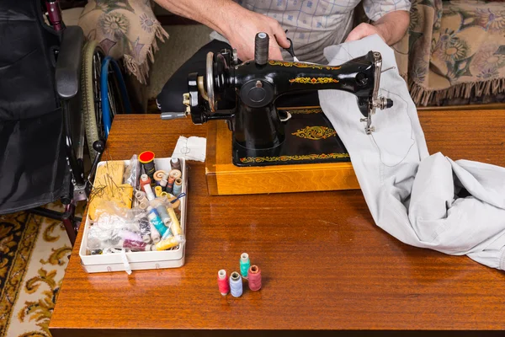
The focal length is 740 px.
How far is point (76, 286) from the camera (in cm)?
134.7
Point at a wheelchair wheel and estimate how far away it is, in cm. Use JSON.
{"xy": [92, 94], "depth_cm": 189.6}
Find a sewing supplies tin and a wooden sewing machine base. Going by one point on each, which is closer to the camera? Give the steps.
Sewing supplies tin: pixel (142, 255), depth ~ 134.1 cm
Wooden sewing machine base: pixel (268, 174), depth ~ 148.1 cm
Compare the depths: 134.1 < 148.1
Answer: sewing supplies tin
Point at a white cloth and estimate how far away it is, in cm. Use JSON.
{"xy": [190, 148], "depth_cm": 159.9}
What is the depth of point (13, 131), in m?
1.909
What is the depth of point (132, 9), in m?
2.145
